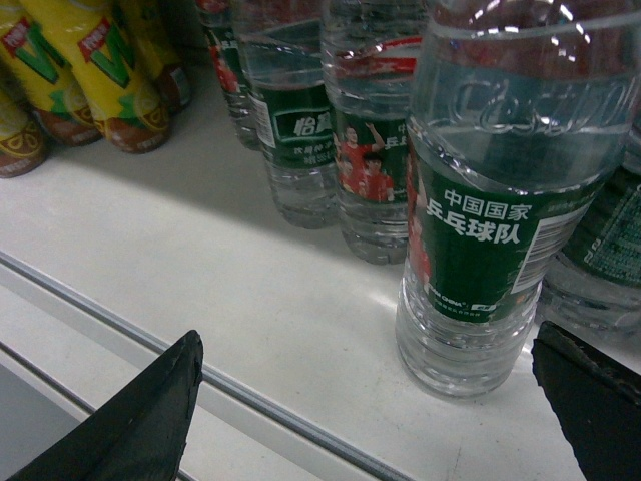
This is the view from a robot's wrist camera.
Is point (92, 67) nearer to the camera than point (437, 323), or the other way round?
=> Point (437, 323).
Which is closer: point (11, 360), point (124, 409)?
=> Point (124, 409).
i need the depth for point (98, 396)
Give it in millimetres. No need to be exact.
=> 246mm.
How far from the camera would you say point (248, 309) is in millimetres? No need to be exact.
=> 265mm.
